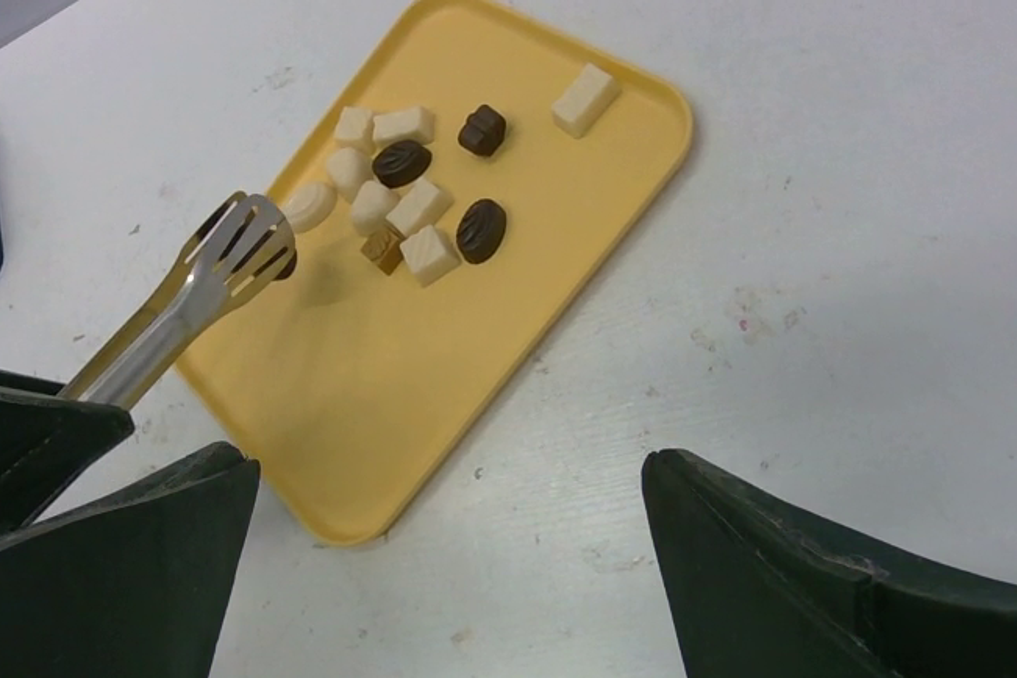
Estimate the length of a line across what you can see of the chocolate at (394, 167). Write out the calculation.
Real size ≈ 3.3 cm
Edge pixels: (378, 180), (422, 147)
Size in the image = √((422 − 378)² + (180 − 147)²) = 55 px
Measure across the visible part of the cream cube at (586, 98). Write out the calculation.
Real size ≈ 3.7 cm
Edge pixels: (561, 128), (607, 74)
Size in the image = √((607 − 561)² + (128 − 74)²) = 71 px
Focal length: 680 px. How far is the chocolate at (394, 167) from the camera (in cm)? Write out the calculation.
Depth = focal length × real size ÷ size in the image = 680 × 3.3 ÷ 55 = 40.8 cm
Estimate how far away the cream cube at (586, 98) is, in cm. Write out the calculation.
Depth = focal length × real size ÷ size in the image = 680 × 3.7 ÷ 71 = 35.4 cm
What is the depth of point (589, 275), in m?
0.350
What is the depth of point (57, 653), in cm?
7.8
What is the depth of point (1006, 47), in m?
0.302
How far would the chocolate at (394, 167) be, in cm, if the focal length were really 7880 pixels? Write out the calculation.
Depth = focal length × real size ÷ size in the image = 7880 × 3.3 ÷ 55 = 472.8 cm
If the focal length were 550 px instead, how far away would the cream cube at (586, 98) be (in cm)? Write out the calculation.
Depth = focal length × real size ÷ size in the image = 550 × 3.7 ÷ 71 = 28.7 cm
